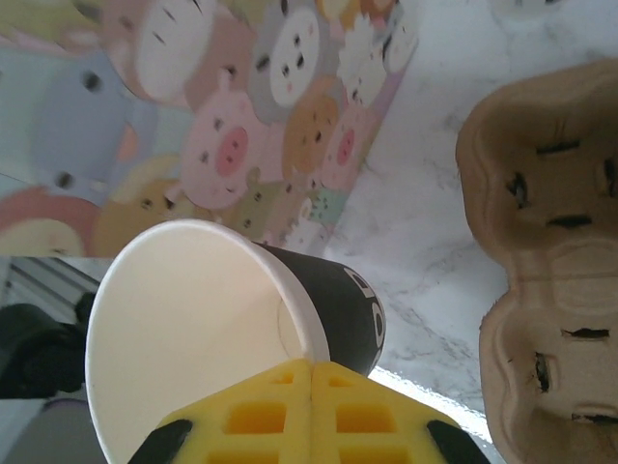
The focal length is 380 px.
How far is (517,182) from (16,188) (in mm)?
253

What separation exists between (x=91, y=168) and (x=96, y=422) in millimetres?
90

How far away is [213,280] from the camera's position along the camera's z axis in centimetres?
15.0

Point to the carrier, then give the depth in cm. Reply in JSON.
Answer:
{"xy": [550, 261], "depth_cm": 19.2}

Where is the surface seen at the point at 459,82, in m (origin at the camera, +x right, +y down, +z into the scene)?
(0.117, -0.119, 0.297)

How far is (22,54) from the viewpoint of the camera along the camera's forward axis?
0.113 meters

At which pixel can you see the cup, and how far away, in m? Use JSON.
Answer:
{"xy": [213, 319], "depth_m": 0.159}

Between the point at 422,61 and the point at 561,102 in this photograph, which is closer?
the point at 561,102

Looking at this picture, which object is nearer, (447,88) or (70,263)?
(447,88)

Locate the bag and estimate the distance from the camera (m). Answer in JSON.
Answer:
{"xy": [193, 125], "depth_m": 0.171}

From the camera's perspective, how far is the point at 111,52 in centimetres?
13.2

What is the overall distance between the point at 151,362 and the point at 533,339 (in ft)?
0.664

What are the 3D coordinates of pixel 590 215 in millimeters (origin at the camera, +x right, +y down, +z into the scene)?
(162, -11, 218)

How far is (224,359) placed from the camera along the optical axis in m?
0.162

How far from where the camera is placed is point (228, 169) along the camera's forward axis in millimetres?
202

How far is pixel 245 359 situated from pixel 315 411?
0.108 meters

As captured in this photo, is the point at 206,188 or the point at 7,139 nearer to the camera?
the point at 7,139

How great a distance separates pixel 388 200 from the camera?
317mm

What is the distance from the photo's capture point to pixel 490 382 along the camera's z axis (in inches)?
7.76

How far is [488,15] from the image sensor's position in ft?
0.950
